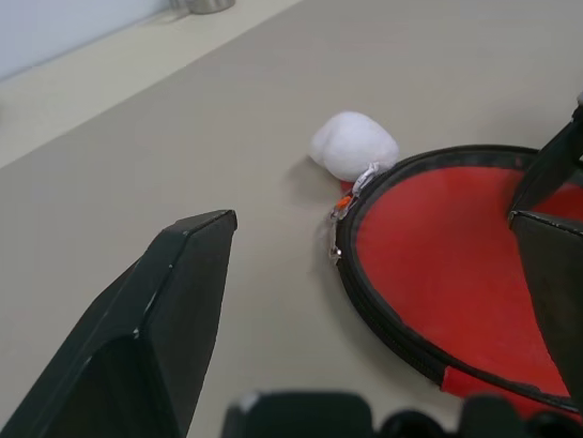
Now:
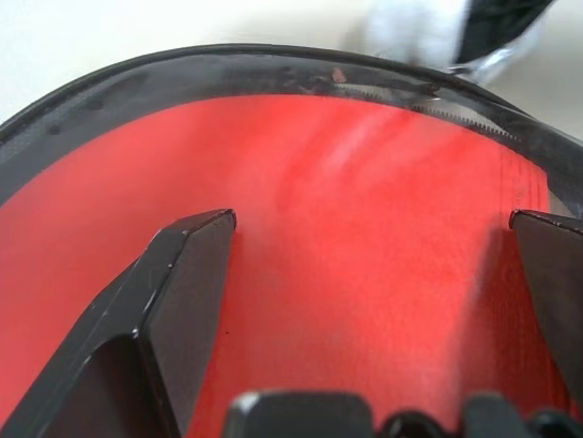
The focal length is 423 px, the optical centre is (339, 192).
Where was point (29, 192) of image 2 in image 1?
[390, 198]
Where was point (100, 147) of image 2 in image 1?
[416, 182]
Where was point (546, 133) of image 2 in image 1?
out of view
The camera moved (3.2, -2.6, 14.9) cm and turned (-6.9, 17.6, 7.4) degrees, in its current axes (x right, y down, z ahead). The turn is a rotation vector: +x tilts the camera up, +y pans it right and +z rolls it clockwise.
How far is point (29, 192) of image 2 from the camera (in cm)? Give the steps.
Same point in image 1: (390, 198)
Lens distortion: small
Without the rotation = (390, 198) rotated by (6.9, -17.6, -7.4) degrees = (256, 148)
Disparity in x = 256 - 29 = 227 px
Pixels from centre = 256 - 339 = -83 px
Depth = (focal length * move right - pixels from centre * move ahead) / disparity = (423 * 3.2 - (-83) * 14.9) / 227 = (1353.6 - (-1236.7)) / 227 = 2590.3 / 227 = 11.4 cm
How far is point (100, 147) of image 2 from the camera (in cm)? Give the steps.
Same point in image 1: (416, 182)
Lens distortion: small
Without the rotation = (416, 182) rotated by (6.9, -17.6, -7.4) degrees = (280, 129)
Disparity in x = 280 - 100 = 180 px
Pixels from centre = 280 - 339 = -59 px
Depth = (focal length * move right - pixels from centre * move ahead) / disparity = (423 * 3.2 - (-59) * 14.9) / 180 = (1353.6 - (-879.1)) / 180 = 2232.7 / 180 = 12.4 cm
